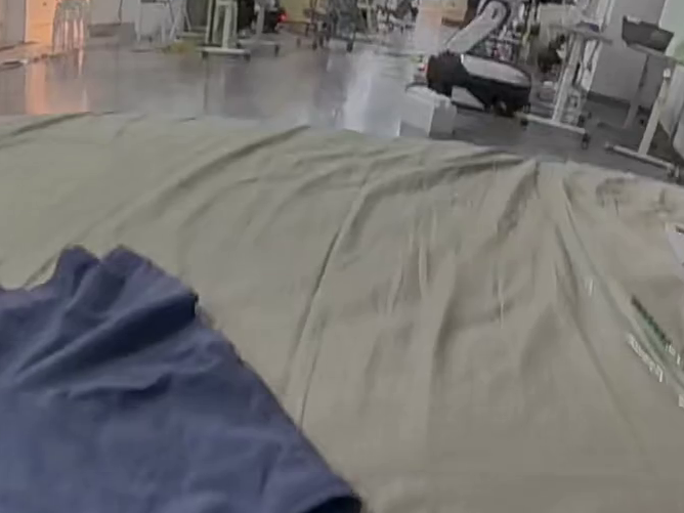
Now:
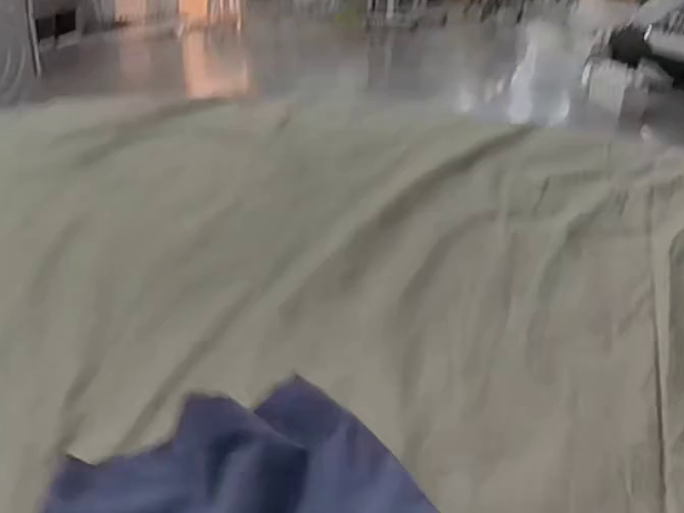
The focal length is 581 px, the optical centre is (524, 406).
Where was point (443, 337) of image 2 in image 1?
[207, 235]
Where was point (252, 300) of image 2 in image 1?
[97, 225]
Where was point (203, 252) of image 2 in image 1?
[66, 205]
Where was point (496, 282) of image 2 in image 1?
[246, 211]
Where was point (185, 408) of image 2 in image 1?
[59, 265]
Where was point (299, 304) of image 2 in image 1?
[125, 226]
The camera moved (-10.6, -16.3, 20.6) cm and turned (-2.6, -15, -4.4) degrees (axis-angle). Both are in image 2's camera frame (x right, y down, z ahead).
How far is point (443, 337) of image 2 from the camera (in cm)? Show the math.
In image 1: (207, 235)
Lens distortion: too large to triangulate
Depth by eye: about 32.8 cm
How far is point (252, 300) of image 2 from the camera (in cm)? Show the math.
In image 1: (97, 225)
Lens distortion: too large to triangulate
Depth by eye: about 33.4 cm
